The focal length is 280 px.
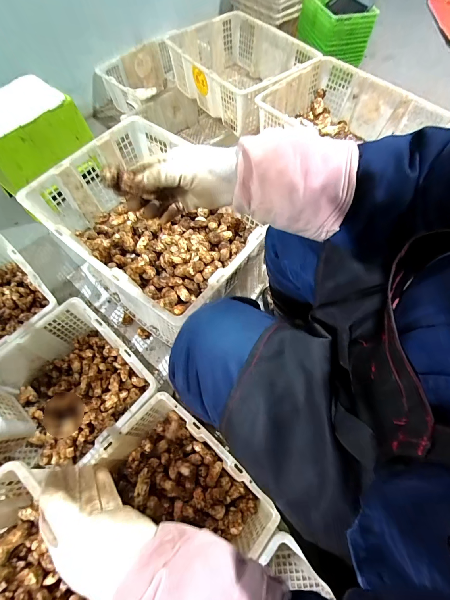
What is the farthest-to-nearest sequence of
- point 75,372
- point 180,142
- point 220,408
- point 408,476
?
point 75,372 > point 180,142 > point 220,408 > point 408,476

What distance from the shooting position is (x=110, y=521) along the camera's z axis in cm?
26.8

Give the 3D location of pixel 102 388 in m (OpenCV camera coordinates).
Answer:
(-0.323, 0.233, 0.736)

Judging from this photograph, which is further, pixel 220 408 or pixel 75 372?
pixel 75 372

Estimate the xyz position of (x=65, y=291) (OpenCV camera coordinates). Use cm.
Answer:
(-54.1, -3.0, 94.7)

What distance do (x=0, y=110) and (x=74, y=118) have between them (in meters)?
0.213

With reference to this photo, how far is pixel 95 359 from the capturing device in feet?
2.608

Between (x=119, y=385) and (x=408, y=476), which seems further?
(x=119, y=385)

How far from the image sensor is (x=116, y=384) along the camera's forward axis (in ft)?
2.392

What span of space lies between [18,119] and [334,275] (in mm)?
1118

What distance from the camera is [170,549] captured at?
9.69 inches

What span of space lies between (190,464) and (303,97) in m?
1.171

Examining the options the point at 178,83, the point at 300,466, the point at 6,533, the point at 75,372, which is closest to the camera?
the point at 300,466

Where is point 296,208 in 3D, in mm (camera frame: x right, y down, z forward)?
(82, -105, 321)

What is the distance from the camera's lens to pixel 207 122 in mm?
1350

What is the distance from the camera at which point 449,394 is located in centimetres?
15.3

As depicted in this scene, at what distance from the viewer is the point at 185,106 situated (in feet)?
4.198

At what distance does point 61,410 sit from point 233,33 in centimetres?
155.0

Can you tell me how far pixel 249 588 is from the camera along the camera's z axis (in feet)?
0.752

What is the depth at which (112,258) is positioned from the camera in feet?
2.065

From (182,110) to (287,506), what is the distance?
1496 mm

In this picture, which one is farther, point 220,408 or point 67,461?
point 67,461

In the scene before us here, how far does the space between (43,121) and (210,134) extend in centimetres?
71.2
